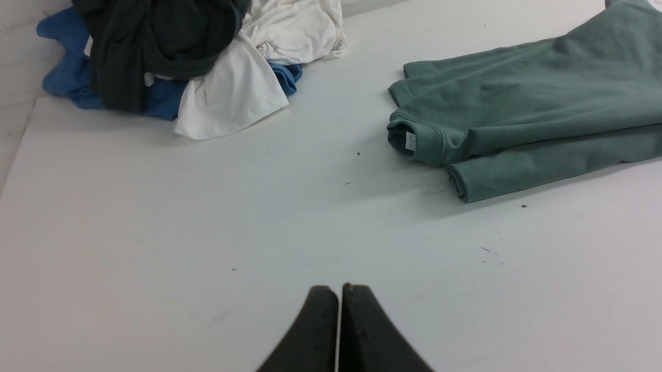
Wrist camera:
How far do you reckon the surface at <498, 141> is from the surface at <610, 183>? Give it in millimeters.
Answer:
105
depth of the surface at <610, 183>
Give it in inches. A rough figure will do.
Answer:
18
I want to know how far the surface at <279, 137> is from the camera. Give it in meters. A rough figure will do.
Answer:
0.59
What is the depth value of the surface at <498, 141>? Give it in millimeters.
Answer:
464
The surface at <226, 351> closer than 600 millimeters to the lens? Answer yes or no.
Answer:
yes
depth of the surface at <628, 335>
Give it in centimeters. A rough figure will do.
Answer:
35
